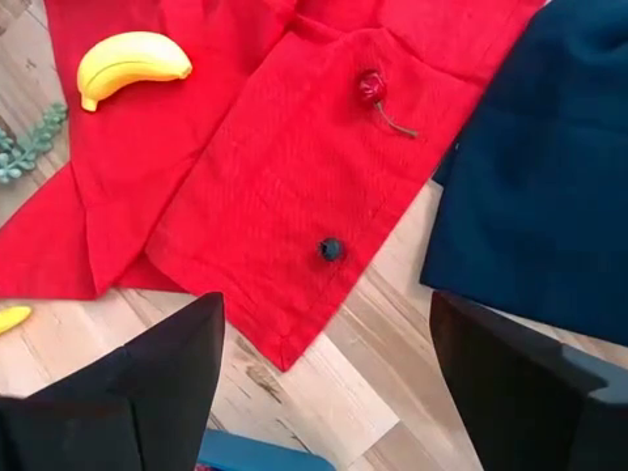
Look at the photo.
### What left/right and up/down correction puts the banana at pixel (136,56) dead ahead of the jaws?
12.6 cm left and 7.0 cm up

### Going 10 cm along the direction the fingers point: short of the banana at pixel (136,56) still? True or false?
true

